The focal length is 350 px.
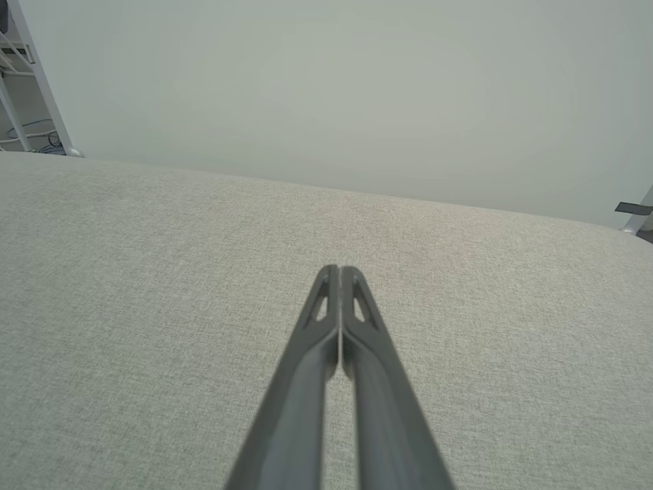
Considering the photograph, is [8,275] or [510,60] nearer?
[8,275]

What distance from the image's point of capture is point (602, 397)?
240mm

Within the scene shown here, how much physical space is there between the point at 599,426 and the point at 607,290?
0.16m

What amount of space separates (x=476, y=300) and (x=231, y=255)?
0.22m

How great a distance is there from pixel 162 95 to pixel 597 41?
28.89 inches

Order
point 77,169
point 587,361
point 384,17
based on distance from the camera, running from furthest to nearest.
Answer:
1. point 384,17
2. point 77,169
3. point 587,361

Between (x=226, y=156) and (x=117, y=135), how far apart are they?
24.8 cm

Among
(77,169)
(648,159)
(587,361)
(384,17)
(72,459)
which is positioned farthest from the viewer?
(648,159)

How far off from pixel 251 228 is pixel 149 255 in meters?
0.10

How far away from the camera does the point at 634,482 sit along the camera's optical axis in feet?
0.66

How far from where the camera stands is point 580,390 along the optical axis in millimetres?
243

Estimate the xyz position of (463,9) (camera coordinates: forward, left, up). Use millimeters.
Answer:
(497, -200, 343)

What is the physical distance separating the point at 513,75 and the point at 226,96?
490 millimetres

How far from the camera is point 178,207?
1.271 ft

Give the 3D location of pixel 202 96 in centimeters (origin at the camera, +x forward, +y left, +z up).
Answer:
(65.1, 23.3, 27.9)

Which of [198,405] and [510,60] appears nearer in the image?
[198,405]

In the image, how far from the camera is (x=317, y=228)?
37.4 cm

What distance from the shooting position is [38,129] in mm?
1502

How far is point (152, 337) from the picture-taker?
9.94 inches

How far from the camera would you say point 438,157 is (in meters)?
0.64

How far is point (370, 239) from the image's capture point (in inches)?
14.33

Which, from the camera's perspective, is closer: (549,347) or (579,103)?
(549,347)

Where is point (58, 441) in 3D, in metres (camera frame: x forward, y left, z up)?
(0.198, 0.156, -0.115)
